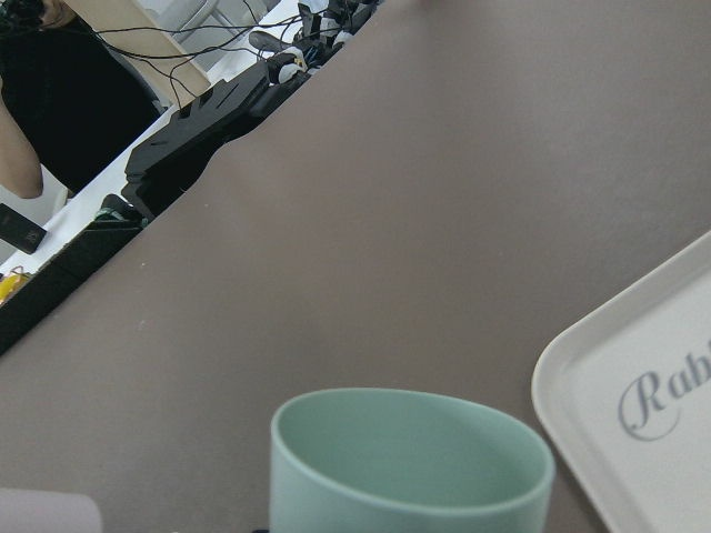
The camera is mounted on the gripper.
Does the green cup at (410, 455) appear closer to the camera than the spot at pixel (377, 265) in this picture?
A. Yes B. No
A.
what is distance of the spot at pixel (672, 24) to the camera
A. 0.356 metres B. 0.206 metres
A.
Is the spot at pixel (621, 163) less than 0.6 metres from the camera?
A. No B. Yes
B.
